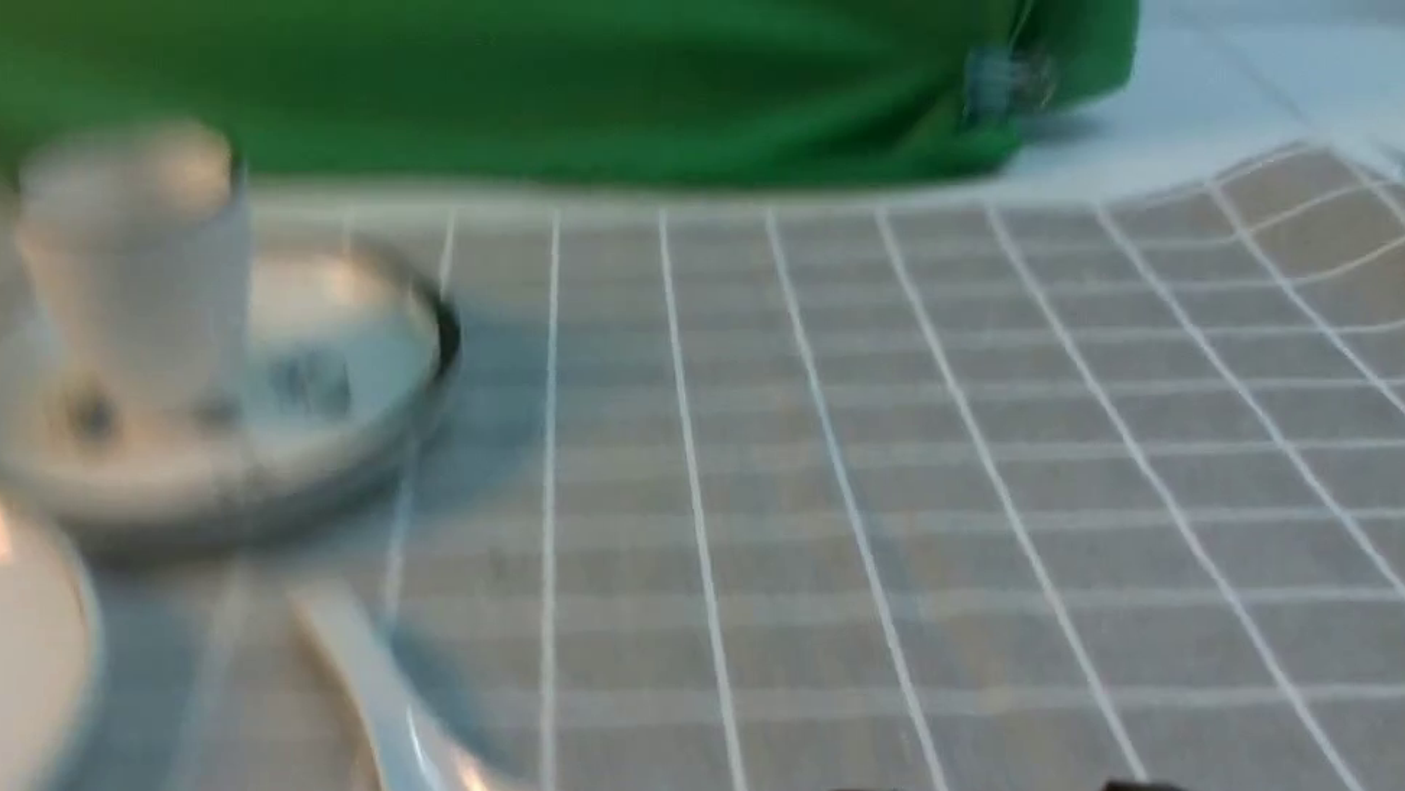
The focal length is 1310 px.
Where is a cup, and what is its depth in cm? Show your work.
Position in the image: (135, 240)
Edge pixels: (34, 286), (250, 264)
Size in the image = sqrt((250 - 34)^2 + (286 - 264)^2) = 217 px
Real size: about 7.1 cm
Distance from the camera = focal length * real size / size in the image = 1310 * 7.1 / 217 = 42.9 cm
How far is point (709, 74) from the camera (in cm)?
62.5
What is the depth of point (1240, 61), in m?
0.753
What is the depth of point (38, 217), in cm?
43.0
